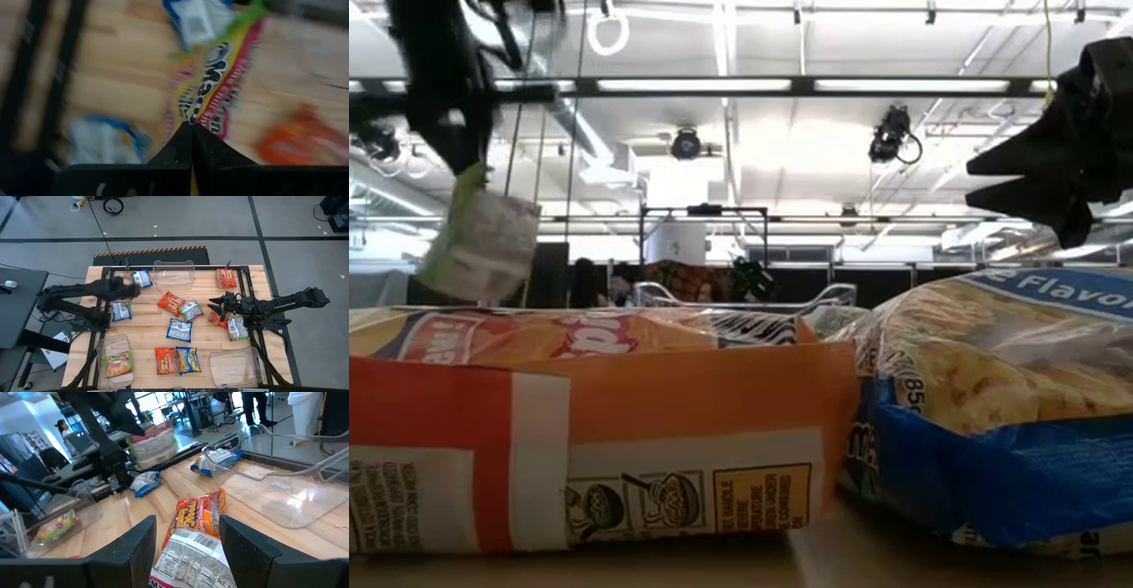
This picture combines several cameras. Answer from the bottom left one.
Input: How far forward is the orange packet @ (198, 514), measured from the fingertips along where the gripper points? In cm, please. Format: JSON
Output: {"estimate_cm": 18.1}
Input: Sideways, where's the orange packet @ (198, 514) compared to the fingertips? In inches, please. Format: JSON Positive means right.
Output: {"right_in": 1.4}
